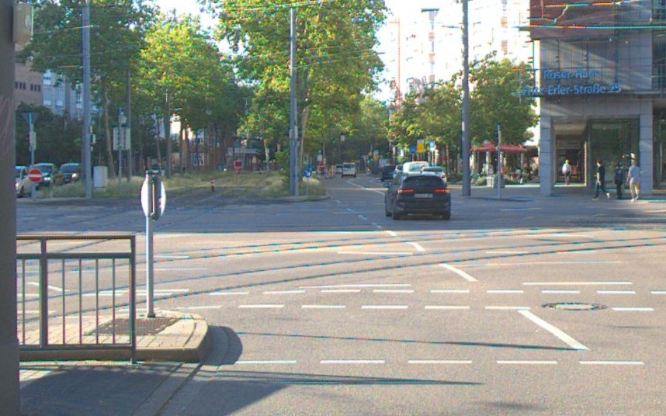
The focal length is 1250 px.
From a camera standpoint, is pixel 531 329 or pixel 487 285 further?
pixel 487 285

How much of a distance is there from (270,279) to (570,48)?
4789 cm

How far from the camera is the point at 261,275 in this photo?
61.7ft

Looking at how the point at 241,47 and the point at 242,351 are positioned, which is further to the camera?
the point at 241,47

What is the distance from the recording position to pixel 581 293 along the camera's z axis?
1538 cm

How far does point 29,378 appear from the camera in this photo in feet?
30.6

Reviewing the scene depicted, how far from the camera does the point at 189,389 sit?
8950 millimetres

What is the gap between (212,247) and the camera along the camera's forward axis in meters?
25.3

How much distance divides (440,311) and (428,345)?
2670 millimetres

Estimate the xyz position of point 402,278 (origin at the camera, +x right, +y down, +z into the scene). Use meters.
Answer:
(1.00, 0.95, 17.83)

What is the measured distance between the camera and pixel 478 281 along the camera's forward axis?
16986mm

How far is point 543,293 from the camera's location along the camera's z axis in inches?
609

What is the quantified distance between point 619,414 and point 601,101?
185 feet

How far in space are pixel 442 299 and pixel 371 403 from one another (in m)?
6.64

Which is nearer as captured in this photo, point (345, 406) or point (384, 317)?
point (345, 406)

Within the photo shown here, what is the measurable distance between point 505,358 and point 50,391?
3628 millimetres

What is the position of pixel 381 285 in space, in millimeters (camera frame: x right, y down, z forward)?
(646, 978, 16624)

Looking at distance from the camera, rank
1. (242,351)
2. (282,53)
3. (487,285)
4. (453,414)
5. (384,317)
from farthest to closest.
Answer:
(282,53), (487,285), (384,317), (242,351), (453,414)

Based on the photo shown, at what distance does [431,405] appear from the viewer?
827 centimetres

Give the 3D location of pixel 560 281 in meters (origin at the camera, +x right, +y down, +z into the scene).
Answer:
(3.08, 0.95, 16.83)

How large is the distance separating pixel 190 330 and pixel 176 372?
148cm

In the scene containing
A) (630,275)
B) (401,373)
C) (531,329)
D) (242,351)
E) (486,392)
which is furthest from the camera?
(630,275)

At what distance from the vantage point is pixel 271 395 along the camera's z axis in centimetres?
866
